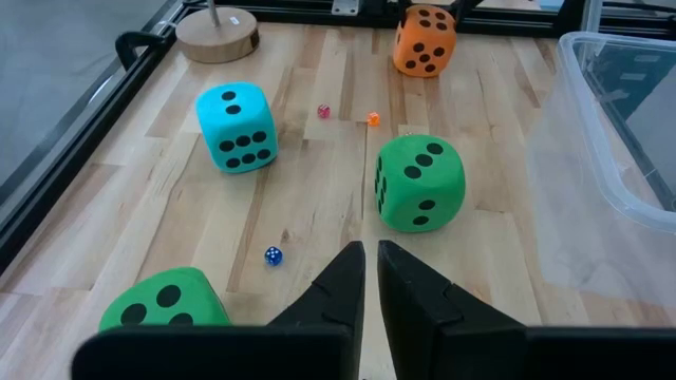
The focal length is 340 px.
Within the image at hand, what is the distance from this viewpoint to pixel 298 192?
41.3 centimetres

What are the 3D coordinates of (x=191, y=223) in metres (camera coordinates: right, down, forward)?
(-0.168, 0.034, 0.383)

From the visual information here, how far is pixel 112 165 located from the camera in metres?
0.43

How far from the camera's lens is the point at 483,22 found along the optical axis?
650 mm

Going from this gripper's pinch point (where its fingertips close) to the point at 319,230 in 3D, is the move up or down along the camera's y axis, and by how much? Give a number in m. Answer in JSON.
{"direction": "down", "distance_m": 0.023}

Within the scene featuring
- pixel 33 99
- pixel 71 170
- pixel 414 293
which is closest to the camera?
pixel 414 293

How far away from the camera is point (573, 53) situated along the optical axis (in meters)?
0.35

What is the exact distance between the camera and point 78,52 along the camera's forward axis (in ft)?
7.03

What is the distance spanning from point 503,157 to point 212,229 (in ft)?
1.24

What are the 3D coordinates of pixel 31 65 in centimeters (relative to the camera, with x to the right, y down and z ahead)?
(-187.7, -76.8, 205.3)

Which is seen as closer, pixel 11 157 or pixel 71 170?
pixel 71 170

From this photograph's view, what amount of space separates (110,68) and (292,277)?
232.0cm

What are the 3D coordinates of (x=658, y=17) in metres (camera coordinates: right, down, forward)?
(0.626, -0.346, 0.670)

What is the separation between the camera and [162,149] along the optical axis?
0.45m

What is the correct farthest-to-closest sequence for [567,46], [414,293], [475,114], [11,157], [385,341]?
[11,157]
[475,114]
[567,46]
[385,341]
[414,293]

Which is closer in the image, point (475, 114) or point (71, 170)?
point (71, 170)

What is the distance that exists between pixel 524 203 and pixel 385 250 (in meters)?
0.38

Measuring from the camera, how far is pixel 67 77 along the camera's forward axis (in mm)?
1989

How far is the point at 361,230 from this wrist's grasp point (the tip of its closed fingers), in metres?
0.27

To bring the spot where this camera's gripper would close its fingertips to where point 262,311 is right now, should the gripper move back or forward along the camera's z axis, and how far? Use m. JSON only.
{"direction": "forward", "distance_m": 0.215}

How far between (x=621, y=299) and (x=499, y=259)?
12.0 cm

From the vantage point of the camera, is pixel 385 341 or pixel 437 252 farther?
pixel 437 252

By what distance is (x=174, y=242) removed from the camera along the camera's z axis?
369 mm

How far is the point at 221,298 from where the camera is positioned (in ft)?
1.09

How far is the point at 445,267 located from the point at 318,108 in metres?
0.29

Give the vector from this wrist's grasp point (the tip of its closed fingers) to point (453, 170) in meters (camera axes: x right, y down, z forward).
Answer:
(0.100, -0.041, 0.224)

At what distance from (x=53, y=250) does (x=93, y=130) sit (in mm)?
171
